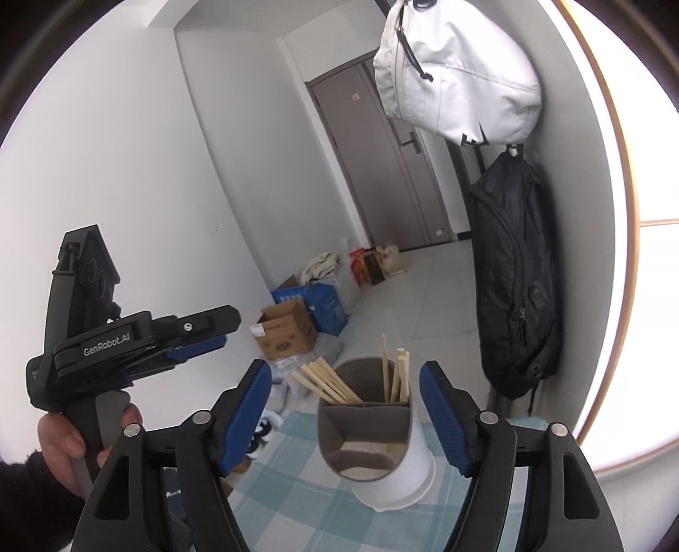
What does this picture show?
It shows a gripper in front of a holder of wooden sticks on a checked cloth, with a hallway and a door in the background.
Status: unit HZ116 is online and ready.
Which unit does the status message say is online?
The status message says unit HZ116 is online.
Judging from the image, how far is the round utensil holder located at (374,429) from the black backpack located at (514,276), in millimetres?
about 279 millimeters
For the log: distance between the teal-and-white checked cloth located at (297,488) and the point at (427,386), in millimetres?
about 342 millimeters
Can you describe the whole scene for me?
A gripper with blue pads faces a grey and white holder of pale wooden sticks, which stands on a teal-and-white checked cloth. On the left, a hand holds another black device marked GenRobot.AI. Behind them, a white bag and a black backpack hang on the right, and boxes and bags sit on the floor near a closed door.
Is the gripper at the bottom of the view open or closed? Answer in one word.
Open
